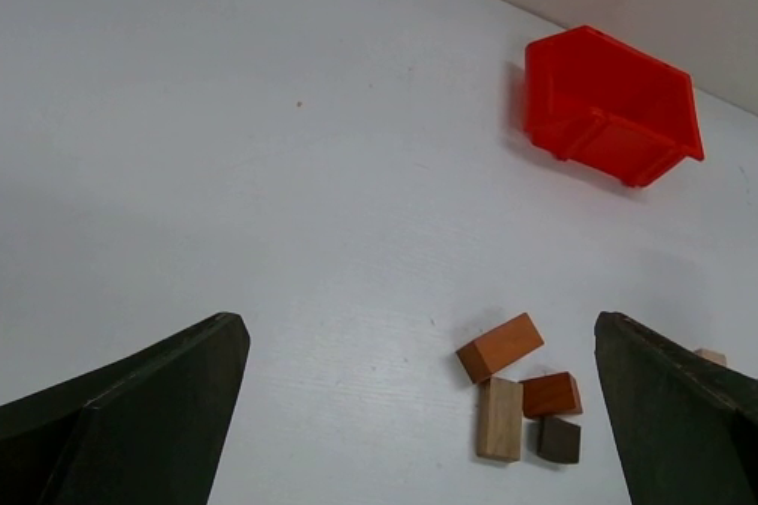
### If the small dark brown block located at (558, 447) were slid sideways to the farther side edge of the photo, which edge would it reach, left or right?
left

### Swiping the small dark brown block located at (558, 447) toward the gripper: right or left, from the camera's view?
left

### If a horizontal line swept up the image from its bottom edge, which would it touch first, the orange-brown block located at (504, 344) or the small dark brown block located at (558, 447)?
the small dark brown block

